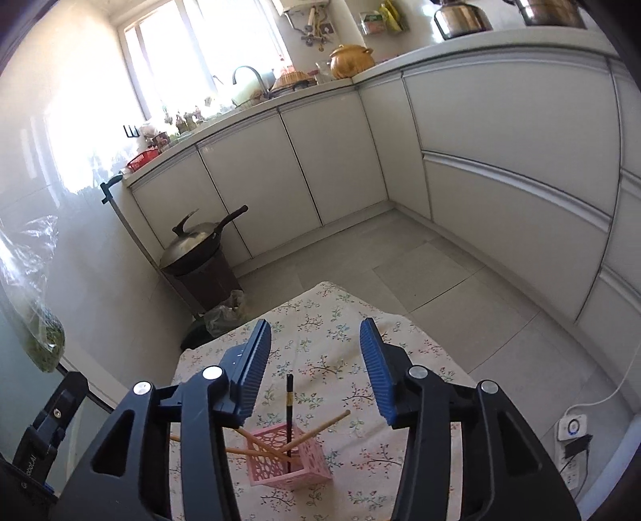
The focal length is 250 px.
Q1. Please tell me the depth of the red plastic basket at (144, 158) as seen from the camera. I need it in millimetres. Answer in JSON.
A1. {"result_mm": 932}

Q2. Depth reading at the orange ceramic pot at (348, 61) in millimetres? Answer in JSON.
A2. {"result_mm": 846}

